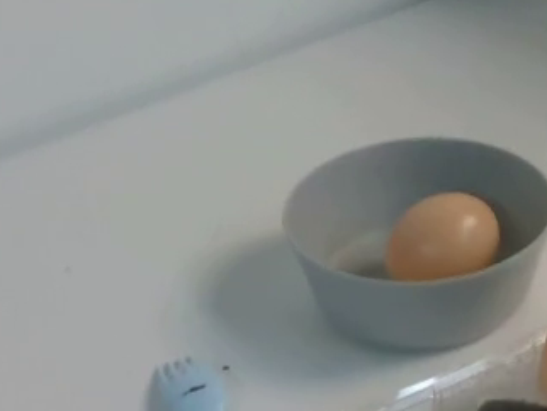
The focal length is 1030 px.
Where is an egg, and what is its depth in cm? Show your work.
Position in the image: (445, 238)
Endpoints: (388, 243), (497, 229)
Span in pixels = sqrt((497 - 388)**2 + (243 - 229)**2) = 110 px
Actual span ~ 4.9 cm
Distance = focal length * actual span / span in pixels = 1030 * 4.9 / 110 = 45.9 cm
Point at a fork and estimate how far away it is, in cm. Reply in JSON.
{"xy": [189, 391], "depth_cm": 47.8}
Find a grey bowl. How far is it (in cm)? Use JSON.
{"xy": [343, 209], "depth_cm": 54.8}
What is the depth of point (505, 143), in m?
0.616
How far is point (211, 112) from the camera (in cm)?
73.1
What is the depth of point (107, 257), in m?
0.601
